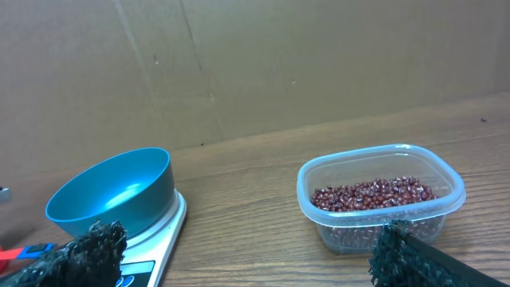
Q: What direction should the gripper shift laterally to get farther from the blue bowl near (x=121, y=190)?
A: Right.
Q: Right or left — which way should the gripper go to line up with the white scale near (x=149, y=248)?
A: Left.
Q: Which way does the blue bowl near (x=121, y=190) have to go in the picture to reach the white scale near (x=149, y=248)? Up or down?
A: Down.
